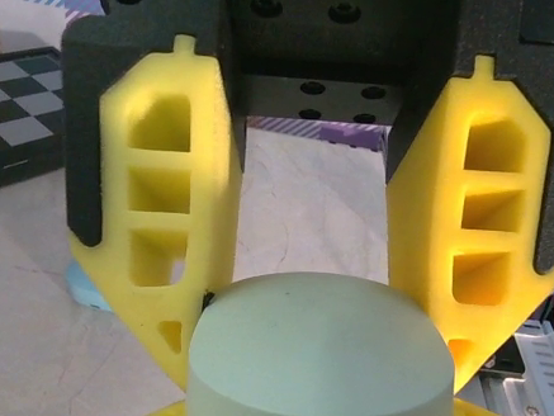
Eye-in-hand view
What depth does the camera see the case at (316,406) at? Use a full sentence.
Seen from the camera, the case at (316,406) lies at a depth of 0.057 m.
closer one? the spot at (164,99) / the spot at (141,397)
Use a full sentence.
When the spot at (164,99) and the spot at (141,397) are compared by distance to the camera, the closer is the spot at (164,99).
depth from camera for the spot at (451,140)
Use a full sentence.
The z-distance from the camera to the spot at (451,140) is 0.083 m.
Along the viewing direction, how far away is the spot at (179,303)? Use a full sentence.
From the viewpoint of this photo, the spot at (179,303) is 0.088 m away.
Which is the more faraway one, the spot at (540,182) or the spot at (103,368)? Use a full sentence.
Between the spot at (103,368) and the spot at (540,182), the one that lies farther from the camera is the spot at (103,368).
